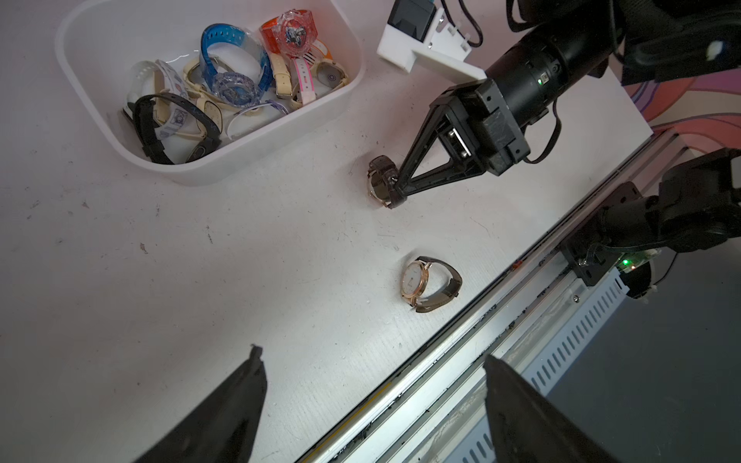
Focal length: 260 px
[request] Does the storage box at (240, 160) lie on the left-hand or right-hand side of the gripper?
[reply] left
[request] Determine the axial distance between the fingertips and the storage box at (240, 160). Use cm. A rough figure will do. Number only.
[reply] 20
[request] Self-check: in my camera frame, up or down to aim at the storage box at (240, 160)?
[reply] up
